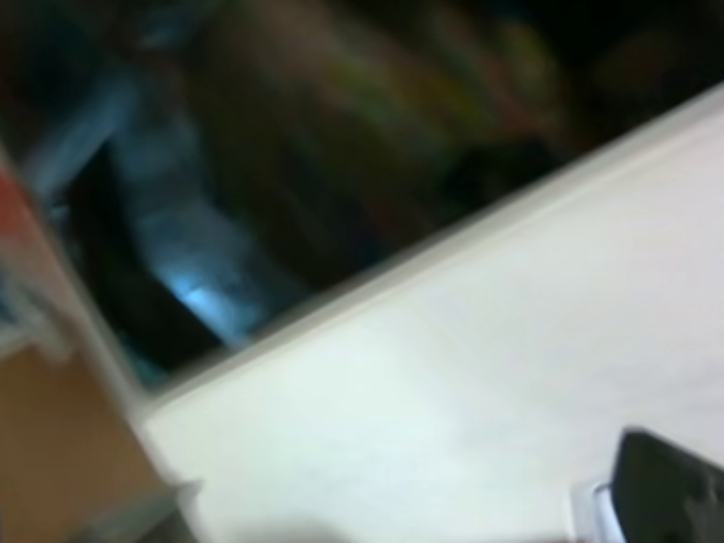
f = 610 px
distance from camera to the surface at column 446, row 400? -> Estimated at 75.4 cm.
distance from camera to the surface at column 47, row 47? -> Estimated at 93.4 cm.
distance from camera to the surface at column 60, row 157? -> Estimated at 99.8 cm.
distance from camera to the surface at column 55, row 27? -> Estimated at 91.4 cm.
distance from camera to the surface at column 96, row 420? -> Estimated at 101.3 cm.
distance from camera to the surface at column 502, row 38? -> Estimated at 63.5 cm.
